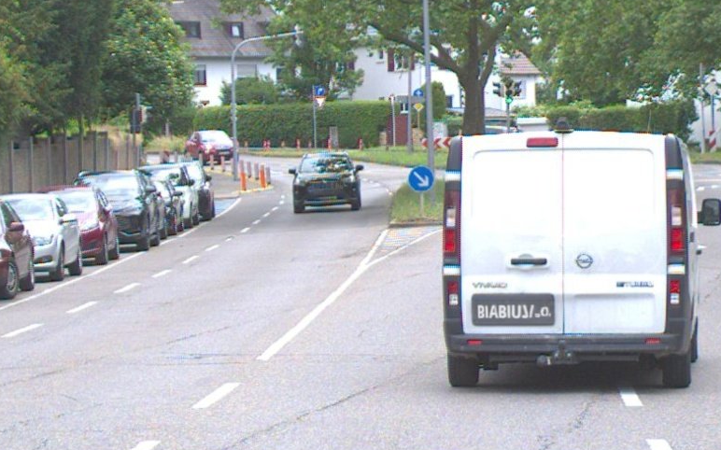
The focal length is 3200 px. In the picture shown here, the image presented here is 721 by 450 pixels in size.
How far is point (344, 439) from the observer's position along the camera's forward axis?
736 inches

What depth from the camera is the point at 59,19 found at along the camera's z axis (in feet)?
220

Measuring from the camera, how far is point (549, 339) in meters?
22.9

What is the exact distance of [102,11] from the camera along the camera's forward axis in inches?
3061

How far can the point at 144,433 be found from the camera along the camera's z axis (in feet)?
62.6

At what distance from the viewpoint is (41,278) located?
151 feet

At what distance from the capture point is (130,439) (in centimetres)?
1843

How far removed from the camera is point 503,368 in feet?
77.5

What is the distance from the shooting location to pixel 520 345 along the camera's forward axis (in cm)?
2293
